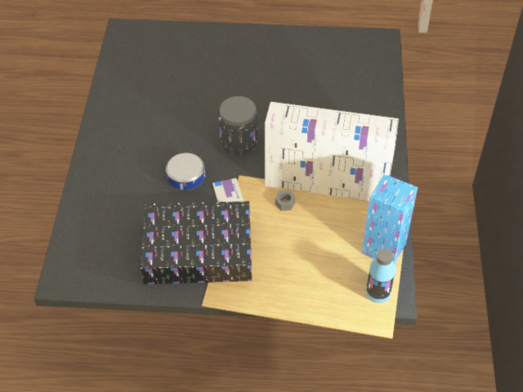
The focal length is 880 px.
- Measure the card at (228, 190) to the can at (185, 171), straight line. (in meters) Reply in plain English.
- The card at (228, 190) and the can at (185, 171) sit about 0.10 m from each other.
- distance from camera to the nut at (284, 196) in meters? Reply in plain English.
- The estimated depth of the nut at (284, 196) from the camera is 1.90 m.
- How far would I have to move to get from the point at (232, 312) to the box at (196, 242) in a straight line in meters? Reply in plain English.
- Between the point at (232, 312) and the box at (196, 242), the distance is 0.16 m.
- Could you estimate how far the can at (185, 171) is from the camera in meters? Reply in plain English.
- The can at (185, 171) appears at a camera distance of 1.91 m.
